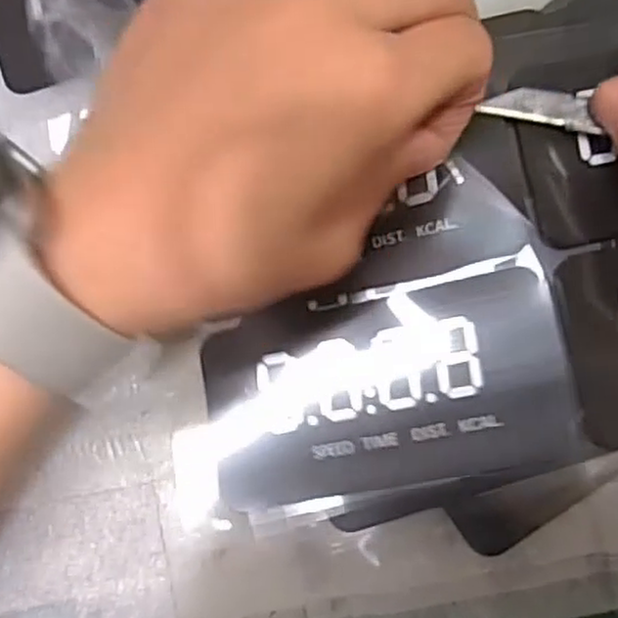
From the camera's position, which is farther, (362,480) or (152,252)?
(362,480)

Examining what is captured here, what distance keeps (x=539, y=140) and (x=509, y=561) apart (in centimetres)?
13.3

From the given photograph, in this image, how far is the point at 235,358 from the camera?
0.237 metres

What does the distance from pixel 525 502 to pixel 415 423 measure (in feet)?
0.134

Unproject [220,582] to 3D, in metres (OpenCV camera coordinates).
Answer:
(-0.029, 0.090, 0.233)

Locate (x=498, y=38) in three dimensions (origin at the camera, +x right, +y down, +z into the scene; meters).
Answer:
(0.062, -0.088, 0.242)

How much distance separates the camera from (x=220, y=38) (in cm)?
16.5

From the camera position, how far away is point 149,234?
15.8 centimetres

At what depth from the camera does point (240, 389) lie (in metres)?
0.235

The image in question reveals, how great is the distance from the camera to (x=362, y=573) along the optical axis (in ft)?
0.735

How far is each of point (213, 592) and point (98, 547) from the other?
4.1 centimetres

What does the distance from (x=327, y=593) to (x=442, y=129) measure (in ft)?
0.489

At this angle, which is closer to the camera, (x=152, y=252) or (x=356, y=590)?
(x=152, y=252)

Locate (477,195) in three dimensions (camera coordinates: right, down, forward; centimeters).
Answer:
(5.2, -3.5, 22.8)

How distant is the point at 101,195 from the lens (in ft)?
0.530

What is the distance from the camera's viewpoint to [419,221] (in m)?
0.233

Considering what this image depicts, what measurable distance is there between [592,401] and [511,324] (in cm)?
3.3

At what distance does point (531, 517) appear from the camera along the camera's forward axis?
0.728 ft

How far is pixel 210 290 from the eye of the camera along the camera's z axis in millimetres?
167
